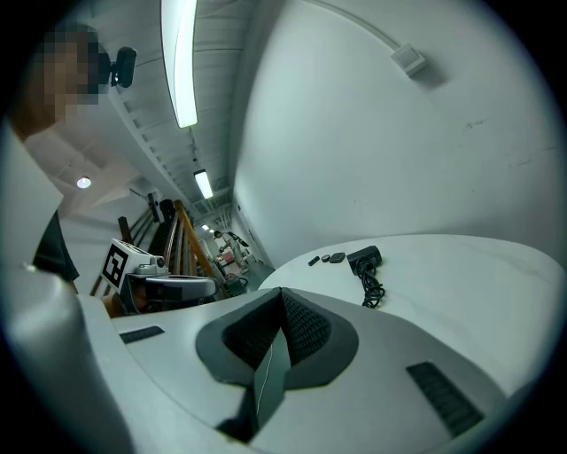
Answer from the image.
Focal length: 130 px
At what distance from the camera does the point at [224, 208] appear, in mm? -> Its depth is about 4299 mm.
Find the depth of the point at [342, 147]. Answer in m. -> That's 0.564 m.
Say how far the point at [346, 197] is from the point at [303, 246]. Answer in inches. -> That's roughly 31.8 in.
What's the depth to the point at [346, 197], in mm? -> About 680 mm from the camera.
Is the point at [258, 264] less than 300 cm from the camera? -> No
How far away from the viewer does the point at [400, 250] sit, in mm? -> It's about 409 mm away.
